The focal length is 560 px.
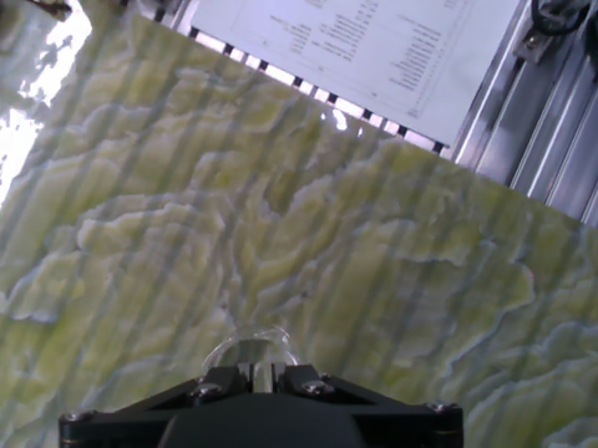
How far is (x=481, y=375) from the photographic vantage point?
1.848 ft

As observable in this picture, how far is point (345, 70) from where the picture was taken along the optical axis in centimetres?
57.7

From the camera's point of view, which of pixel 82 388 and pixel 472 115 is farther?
pixel 472 115

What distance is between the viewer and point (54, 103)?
562mm

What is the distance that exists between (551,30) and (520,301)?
264 millimetres

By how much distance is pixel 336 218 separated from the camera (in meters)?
0.567

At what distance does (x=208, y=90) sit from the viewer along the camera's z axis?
57.0cm

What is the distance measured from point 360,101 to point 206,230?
20.5cm

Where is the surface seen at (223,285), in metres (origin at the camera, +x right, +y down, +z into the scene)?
(-0.075, 0.061, 0.558)

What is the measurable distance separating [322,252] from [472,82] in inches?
9.11

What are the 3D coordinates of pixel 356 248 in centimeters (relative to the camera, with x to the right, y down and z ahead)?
(5.8, 2.4, 56.6)

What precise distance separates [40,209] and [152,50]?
0.197 meters

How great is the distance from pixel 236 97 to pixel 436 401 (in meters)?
0.361

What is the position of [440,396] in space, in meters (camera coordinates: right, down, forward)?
(0.138, 0.168, 0.560)

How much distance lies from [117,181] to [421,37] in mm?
342

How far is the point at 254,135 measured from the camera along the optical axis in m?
0.569

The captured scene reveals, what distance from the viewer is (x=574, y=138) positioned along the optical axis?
0.585m

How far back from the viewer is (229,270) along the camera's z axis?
1.833ft

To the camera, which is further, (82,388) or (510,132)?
(510,132)

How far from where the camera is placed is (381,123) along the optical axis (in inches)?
22.66
